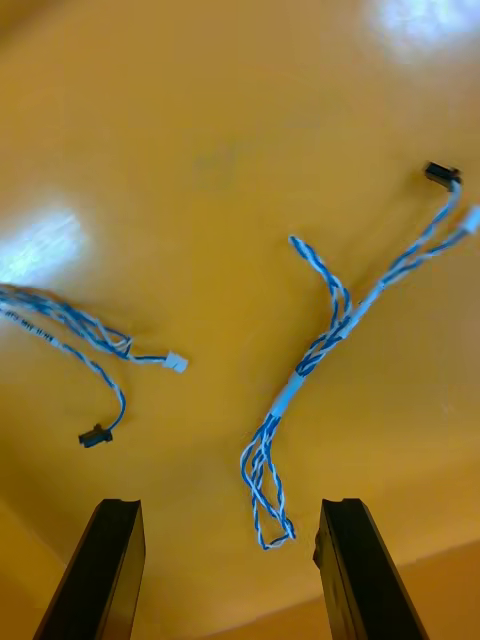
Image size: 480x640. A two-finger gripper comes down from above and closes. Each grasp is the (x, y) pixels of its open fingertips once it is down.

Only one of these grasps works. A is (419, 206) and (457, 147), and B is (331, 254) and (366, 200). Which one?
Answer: A

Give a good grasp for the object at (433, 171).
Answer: [[412, 215], [472, 138]]

